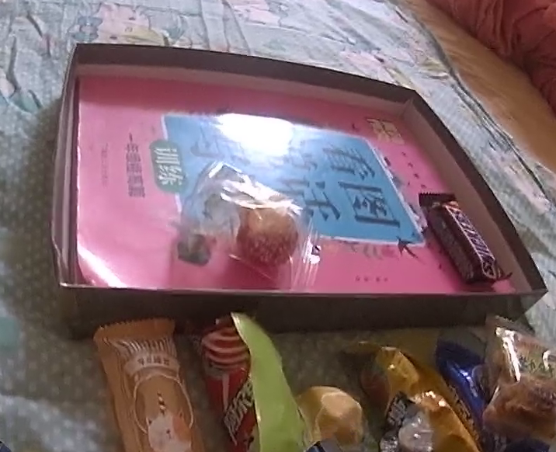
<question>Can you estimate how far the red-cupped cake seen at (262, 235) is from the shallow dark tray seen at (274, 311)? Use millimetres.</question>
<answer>Around 39 millimetres</answer>
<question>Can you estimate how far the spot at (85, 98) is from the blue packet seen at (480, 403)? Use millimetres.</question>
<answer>Around 309 millimetres</answer>
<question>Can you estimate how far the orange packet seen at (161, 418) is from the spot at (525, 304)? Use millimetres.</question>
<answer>Around 249 millimetres</answer>
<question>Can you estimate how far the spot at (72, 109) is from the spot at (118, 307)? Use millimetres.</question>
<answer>Around 167 millimetres</answer>
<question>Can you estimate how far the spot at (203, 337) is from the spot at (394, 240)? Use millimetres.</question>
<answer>Around 163 millimetres</answer>
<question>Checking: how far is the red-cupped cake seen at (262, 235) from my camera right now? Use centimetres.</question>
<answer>Around 23.3 centimetres</answer>
